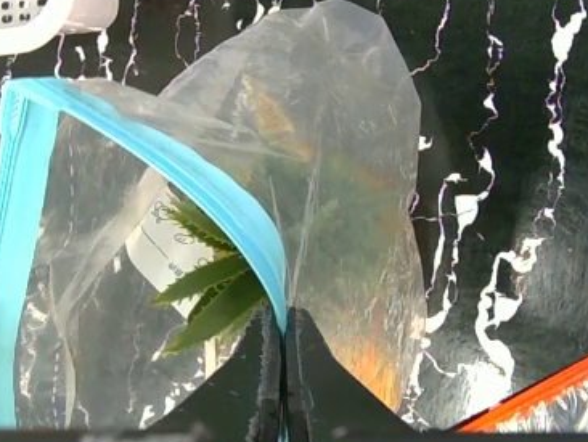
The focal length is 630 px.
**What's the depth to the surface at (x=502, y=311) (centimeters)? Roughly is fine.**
The depth is 37cm.

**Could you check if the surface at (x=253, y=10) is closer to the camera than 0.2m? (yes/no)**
no

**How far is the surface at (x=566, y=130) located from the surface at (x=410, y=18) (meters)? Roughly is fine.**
Just about 0.11m.

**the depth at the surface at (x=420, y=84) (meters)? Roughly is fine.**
0.38m.

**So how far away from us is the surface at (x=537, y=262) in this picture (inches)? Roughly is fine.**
14in from the camera.

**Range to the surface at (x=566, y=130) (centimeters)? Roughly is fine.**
Estimated at 35cm.

